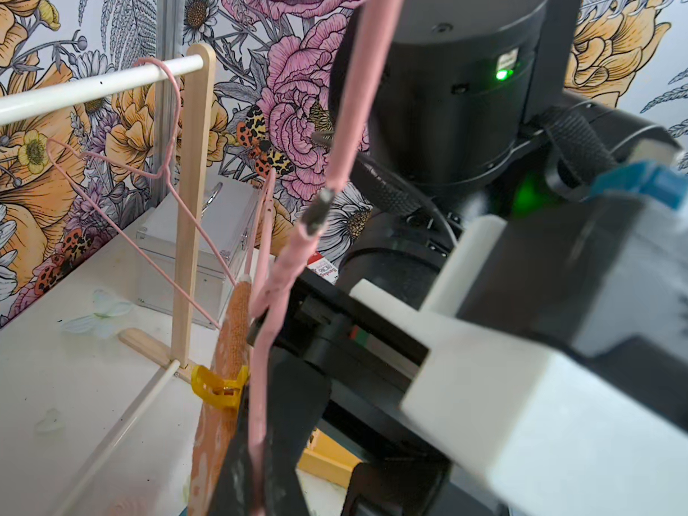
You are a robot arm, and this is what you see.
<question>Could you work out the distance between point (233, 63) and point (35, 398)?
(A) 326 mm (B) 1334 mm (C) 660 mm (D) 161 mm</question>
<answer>(C)</answer>
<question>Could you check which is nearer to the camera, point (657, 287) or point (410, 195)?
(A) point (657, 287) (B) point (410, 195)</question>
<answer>(A)</answer>
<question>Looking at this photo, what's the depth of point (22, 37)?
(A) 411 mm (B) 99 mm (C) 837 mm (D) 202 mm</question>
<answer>(A)</answer>
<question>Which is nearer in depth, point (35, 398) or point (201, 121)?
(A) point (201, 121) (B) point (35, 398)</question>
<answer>(A)</answer>
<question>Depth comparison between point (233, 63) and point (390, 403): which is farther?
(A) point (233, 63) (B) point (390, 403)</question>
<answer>(A)</answer>
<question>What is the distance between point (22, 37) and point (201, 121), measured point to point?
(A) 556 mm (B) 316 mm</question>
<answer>(B)</answer>
